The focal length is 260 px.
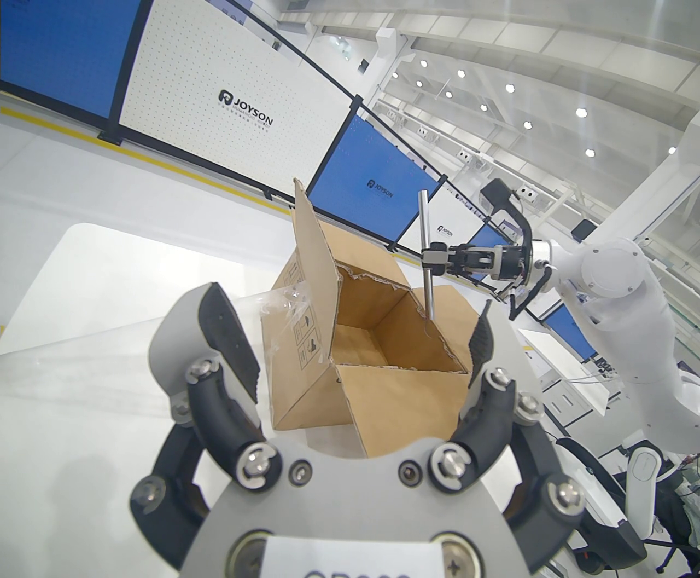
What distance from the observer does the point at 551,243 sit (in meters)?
0.358

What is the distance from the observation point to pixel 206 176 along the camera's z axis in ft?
6.712

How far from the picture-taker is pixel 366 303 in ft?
1.956

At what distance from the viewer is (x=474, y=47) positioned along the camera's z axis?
17.384ft

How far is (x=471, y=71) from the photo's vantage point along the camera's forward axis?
5727 millimetres

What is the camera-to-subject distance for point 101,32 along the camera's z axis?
51.14 inches

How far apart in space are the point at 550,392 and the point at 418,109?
6903 mm

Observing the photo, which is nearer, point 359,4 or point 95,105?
point 95,105

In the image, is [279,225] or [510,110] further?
[510,110]

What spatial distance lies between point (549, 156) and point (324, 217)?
5.929 meters

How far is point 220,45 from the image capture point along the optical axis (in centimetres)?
155.0

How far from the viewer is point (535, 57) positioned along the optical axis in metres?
4.486

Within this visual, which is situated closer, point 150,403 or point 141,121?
point 150,403

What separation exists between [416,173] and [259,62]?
1.738 meters

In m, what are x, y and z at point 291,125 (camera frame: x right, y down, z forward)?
(-0.511, -1.307, 2.047)

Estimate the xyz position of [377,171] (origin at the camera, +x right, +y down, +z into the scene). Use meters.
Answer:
(0.217, -1.189, 2.616)

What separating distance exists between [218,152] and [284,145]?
52.0cm

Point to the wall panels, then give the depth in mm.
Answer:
(378, 185), 2734 mm
